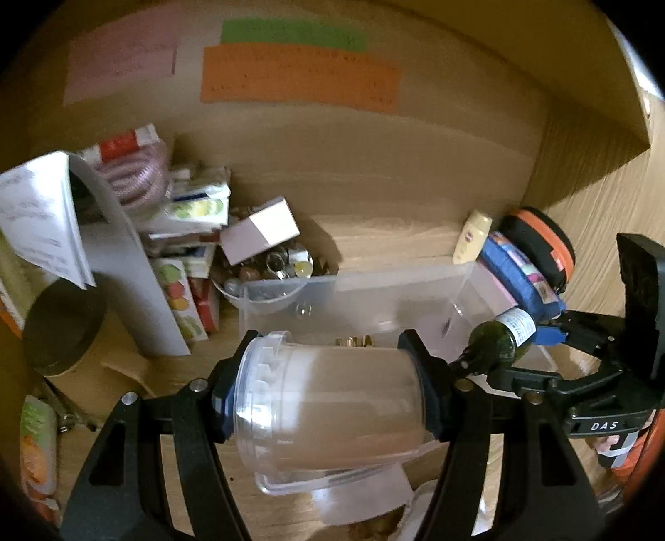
Which one is closer to the lens, the spot at pixel (193, 119) or the spot at pixel (343, 447), in this image?
The spot at pixel (343, 447).
How far is the spot at pixel (193, 119) away from the spot at pixel (205, 393)?
Roughly 24.1 centimetres.
please estimate depth for the spot at pixel (196, 391)
Roughly 6.7 centimetres.
